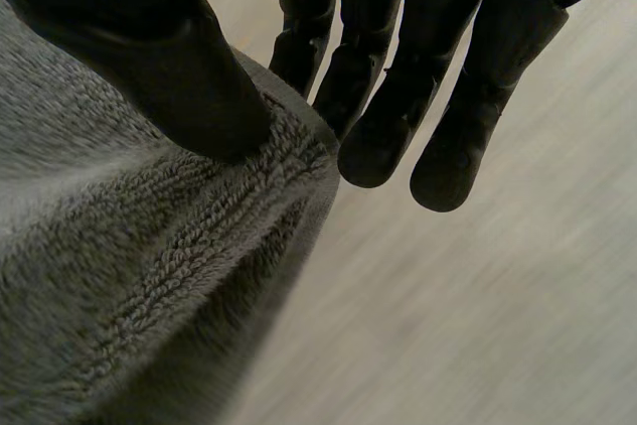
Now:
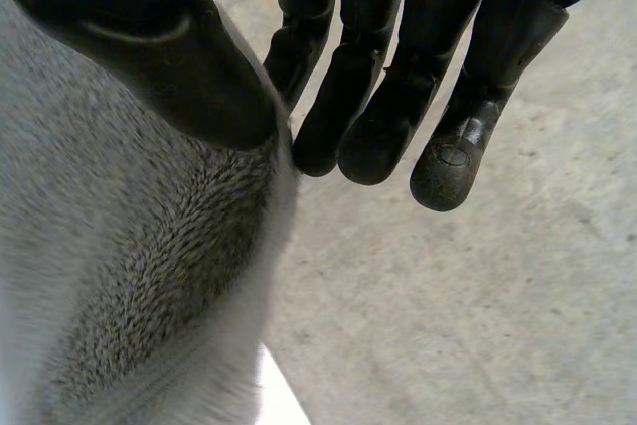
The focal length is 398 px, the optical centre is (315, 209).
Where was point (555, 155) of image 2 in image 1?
[512, 204]
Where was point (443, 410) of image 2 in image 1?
out of view
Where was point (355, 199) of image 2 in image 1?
[296, 304]
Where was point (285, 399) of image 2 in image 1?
out of view
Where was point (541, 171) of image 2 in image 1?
[503, 225]
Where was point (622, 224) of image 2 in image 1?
[611, 266]
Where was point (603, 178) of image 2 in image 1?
[570, 219]
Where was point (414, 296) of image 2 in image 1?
[399, 419]
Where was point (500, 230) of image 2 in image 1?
[480, 304]
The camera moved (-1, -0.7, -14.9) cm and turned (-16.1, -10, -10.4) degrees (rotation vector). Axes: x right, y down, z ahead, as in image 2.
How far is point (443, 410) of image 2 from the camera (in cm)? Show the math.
Match in image 1: out of view, so can't triangulate
Depth ~ 63.2 cm
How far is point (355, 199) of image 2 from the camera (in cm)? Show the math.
Match in image 1: (296, 304)
Lens distortion: small
Without the rotation = (296, 304) rotated by (16.1, 10, 10.4) degrees = (359, 192)
Parallax in y = 192 - 199 = -7 px, too small to triangulate
Depth ~ 72.4 cm
